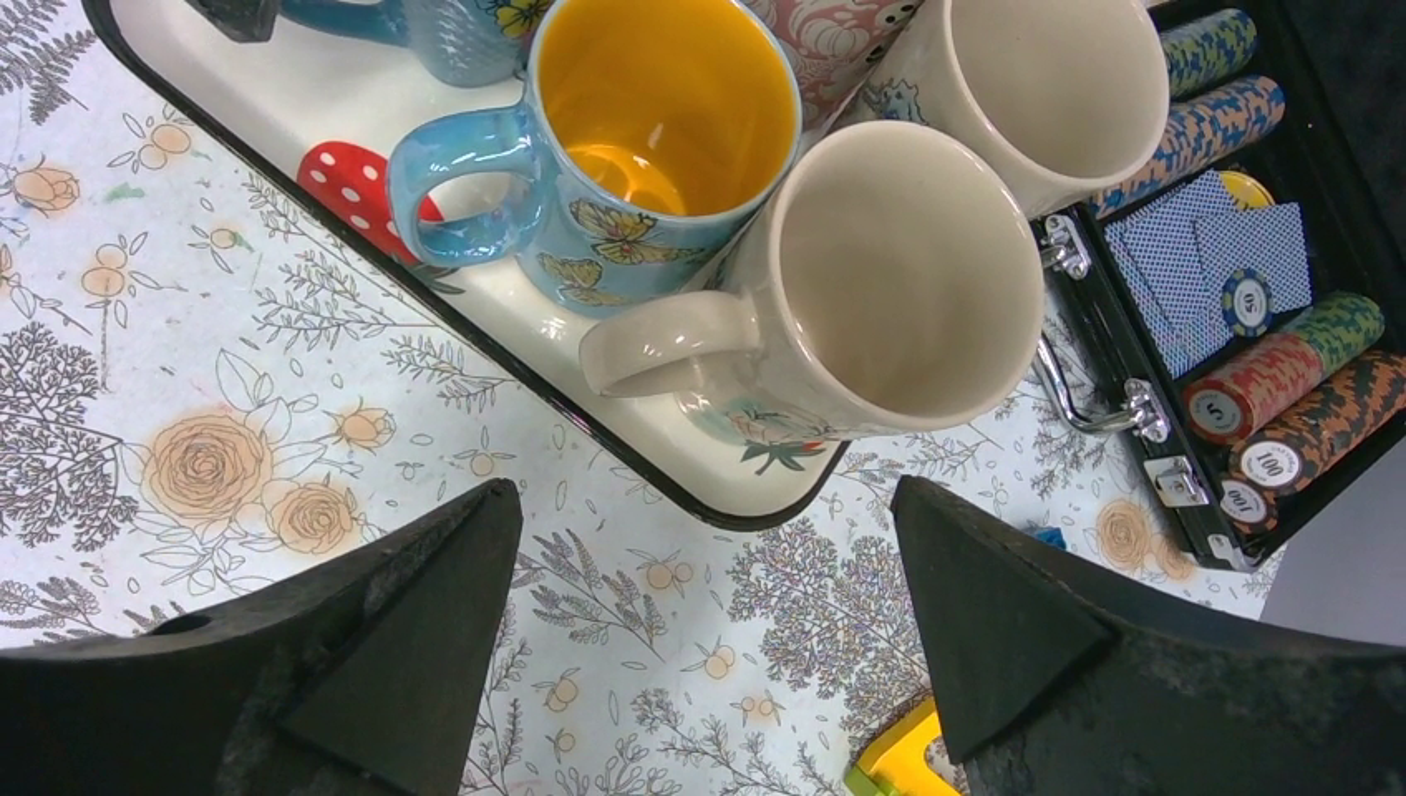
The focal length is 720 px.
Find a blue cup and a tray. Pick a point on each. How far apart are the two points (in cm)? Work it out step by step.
Blue cup: at (647, 140), depth ≈ 30.3 cm
Tray: at (295, 92), depth ≈ 28.9 cm
Offset across the image ≈ 14.3 cm
Depth offset = 30.3 - 28.9 = 1.4 cm
Distance = √(offset across the image² + depth offset²) = √(14.3² + 1.4²) = 14.4 cm
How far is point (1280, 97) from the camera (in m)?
0.419
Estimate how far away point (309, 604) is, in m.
0.081
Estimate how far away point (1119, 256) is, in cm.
39.0
